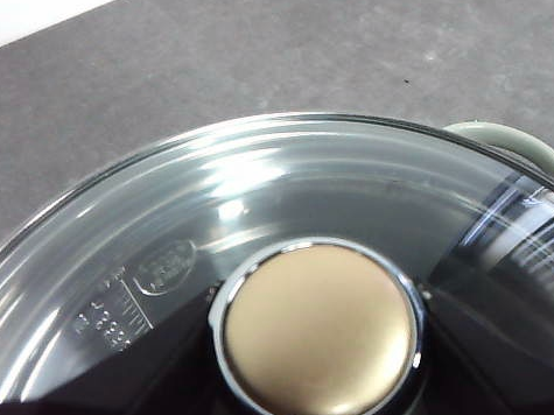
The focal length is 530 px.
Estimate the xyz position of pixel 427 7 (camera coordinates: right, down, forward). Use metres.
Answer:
(0.147, -0.196, 0.506)

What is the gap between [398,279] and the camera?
104mm

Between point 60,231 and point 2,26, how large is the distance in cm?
43.4

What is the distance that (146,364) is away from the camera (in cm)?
9.3

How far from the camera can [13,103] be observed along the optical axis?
0.477 m

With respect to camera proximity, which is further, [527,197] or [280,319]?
[527,197]

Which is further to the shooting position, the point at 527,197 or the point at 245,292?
the point at 527,197

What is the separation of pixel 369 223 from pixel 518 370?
9.5 cm

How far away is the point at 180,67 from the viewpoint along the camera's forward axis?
486 mm

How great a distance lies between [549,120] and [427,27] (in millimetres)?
152

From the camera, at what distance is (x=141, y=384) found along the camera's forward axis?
8.8 centimetres

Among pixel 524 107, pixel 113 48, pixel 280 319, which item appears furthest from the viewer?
pixel 113 48

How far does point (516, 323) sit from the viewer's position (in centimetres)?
15.8

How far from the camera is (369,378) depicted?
9.3cm

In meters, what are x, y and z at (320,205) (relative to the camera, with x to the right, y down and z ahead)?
(0.015, -0.001, 0.181)

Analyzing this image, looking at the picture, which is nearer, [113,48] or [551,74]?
[551,74]

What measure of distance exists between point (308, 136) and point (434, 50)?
333 mm

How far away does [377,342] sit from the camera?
0.096 m

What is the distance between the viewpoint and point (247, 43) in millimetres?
497

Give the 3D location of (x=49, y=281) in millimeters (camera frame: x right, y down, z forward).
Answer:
(-69, 23, 170)

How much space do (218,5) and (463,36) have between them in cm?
24.5

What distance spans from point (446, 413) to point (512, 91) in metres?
0.381

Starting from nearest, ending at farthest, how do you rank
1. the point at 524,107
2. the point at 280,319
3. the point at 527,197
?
the point at 280,319, the point at 527,197, the point at 524,107
